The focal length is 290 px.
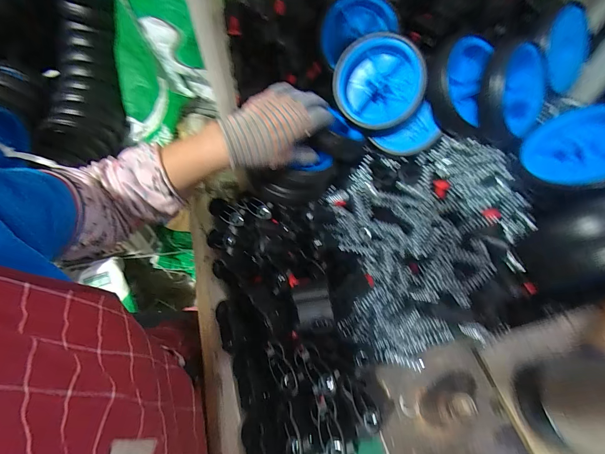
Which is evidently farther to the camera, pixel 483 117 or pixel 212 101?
pixel 212 101

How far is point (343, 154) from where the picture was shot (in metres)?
0.42

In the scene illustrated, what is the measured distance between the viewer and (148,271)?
0.89 meters

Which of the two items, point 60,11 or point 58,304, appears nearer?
point 58,304

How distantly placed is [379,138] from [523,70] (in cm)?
19.9

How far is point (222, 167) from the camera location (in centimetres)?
34.2

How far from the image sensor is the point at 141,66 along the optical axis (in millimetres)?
630

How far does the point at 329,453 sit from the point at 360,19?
585 mm

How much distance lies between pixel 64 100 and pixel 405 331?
0.76 m

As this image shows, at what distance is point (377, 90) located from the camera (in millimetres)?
421

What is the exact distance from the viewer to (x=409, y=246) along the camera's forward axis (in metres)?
0.40

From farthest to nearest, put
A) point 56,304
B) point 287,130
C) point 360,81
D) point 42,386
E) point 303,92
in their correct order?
point 360,81 > point 303,92 > point 287,130 > point 56,304 > point 42,386

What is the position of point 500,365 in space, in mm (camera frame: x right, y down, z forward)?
(127, 89, 185)

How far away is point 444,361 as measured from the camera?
366 millimetres

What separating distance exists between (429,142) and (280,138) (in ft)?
0.83

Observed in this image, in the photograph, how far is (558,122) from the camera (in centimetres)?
38.4

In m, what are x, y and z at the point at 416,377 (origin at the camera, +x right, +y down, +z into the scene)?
(0.142, 0.186, 0.357)

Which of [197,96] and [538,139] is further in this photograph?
[197,96]

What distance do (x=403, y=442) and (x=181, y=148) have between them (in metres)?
0.41

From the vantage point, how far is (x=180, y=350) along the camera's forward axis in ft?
1.34

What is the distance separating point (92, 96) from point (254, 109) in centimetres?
50.9

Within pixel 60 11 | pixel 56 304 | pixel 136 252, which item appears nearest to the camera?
pixel 56 304

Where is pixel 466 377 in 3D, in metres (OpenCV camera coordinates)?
(0.203, 0.186, 0.357)
